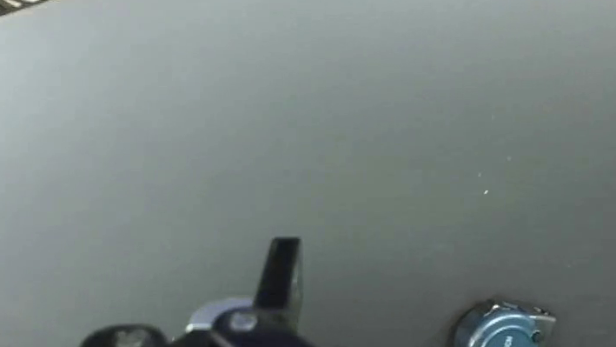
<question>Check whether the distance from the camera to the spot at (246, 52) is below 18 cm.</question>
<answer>no</answer>
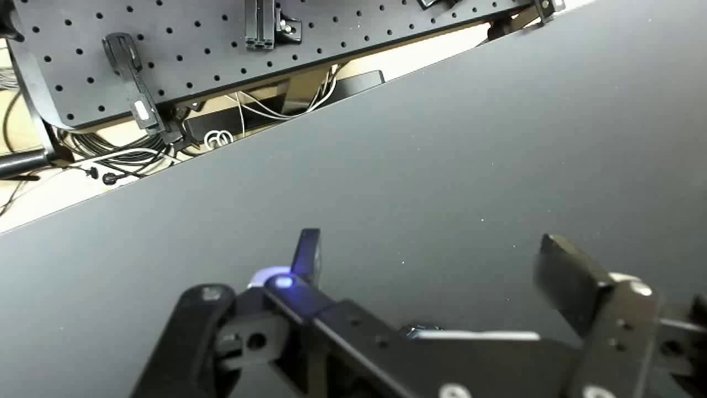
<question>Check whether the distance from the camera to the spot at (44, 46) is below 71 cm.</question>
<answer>yes</answer>
